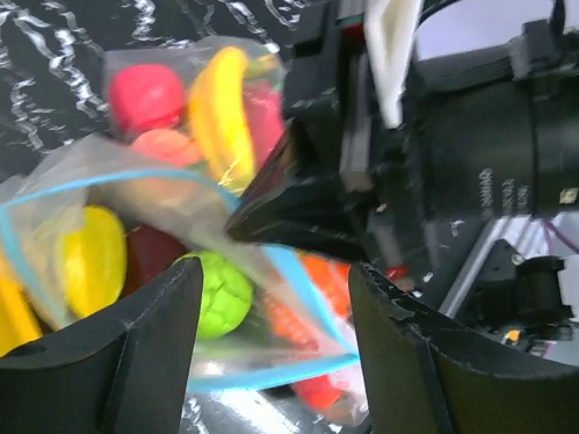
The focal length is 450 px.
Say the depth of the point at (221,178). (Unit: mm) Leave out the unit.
444
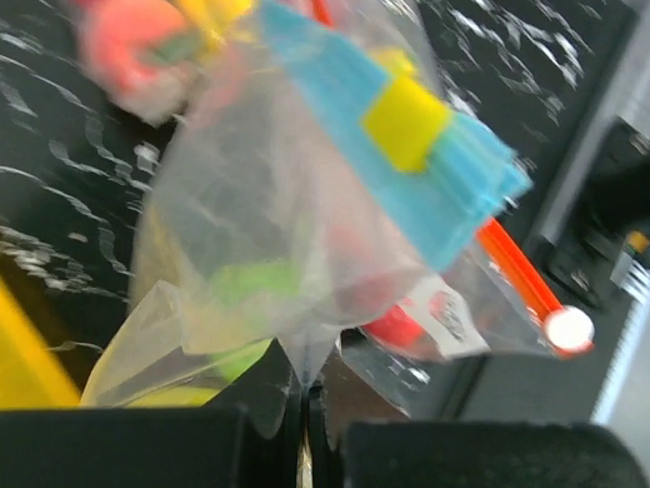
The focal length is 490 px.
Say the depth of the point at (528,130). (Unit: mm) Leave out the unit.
495
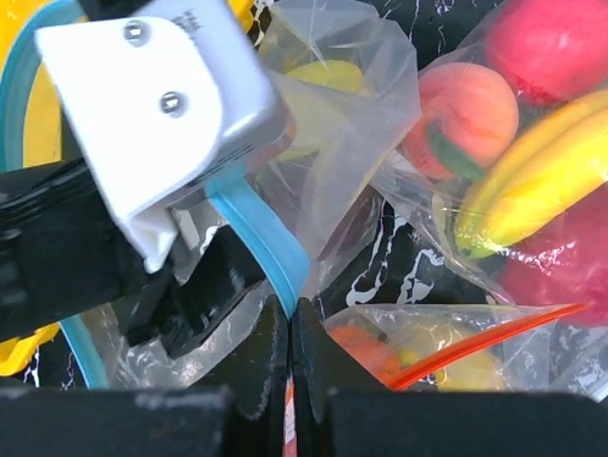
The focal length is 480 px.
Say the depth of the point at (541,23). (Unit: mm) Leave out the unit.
288
